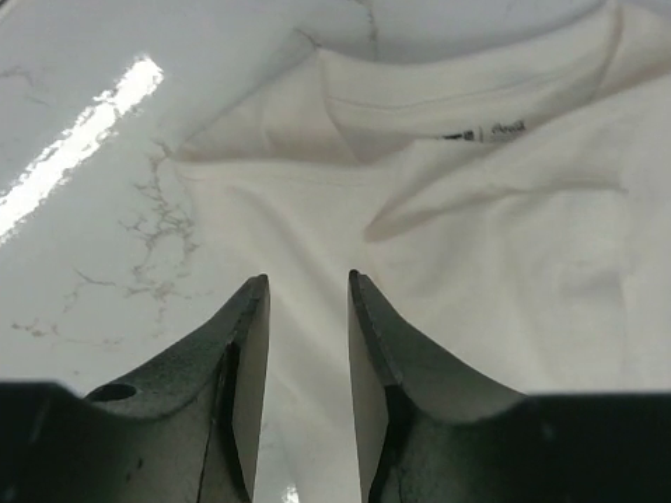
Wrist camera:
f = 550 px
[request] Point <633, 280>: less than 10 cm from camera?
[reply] No.
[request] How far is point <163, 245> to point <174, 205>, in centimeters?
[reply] 2.1 cm.
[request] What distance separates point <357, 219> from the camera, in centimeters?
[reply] 27.2 cm.
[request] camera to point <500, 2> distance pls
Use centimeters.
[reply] 24.9 cm.
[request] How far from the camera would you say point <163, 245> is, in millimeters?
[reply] 256 mm.
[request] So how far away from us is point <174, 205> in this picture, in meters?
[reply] 0.251 m.
